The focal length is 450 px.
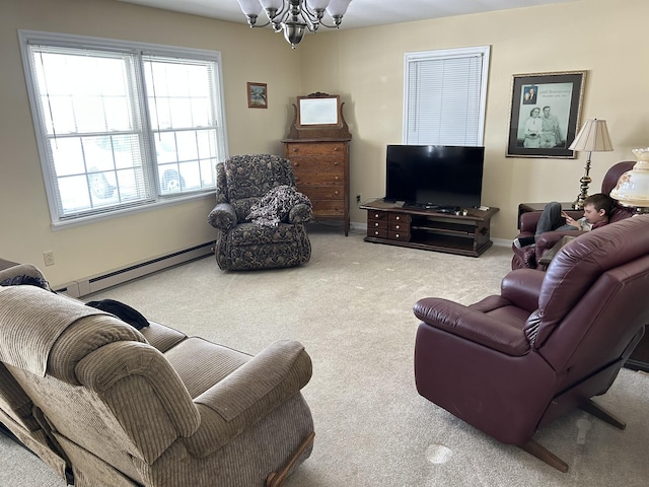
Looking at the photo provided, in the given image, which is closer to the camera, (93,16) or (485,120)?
(93,16)

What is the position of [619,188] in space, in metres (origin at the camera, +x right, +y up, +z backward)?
(1.66, 0.31, -2.57)

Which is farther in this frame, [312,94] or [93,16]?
[312,94]

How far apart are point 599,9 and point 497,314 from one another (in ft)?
11.3

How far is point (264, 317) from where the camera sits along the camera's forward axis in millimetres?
3432

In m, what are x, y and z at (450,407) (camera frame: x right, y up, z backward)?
(0.60, -0.77, -2.15)

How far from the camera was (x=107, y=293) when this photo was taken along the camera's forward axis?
3939 millimetres

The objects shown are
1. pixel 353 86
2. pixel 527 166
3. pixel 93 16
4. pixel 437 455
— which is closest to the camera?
pixel 437 455

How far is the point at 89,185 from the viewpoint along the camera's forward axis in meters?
3.94

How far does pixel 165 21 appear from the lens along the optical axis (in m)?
4.29

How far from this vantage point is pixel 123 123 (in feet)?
13.5

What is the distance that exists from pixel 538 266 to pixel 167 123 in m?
3.62

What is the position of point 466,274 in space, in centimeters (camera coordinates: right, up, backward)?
(132, -29, -422)

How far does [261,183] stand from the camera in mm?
4895

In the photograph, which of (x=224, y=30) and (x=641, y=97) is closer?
(x=641, y=97)

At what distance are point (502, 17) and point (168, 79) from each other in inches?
133

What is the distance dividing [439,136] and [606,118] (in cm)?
164

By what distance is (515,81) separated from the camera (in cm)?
462

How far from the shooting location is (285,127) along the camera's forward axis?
19.3 ft

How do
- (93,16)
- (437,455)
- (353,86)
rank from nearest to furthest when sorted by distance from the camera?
(437,455)
(93,16)
(353,86)

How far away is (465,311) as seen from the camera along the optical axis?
2016mm

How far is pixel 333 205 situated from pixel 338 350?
290cm

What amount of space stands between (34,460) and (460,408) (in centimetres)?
193
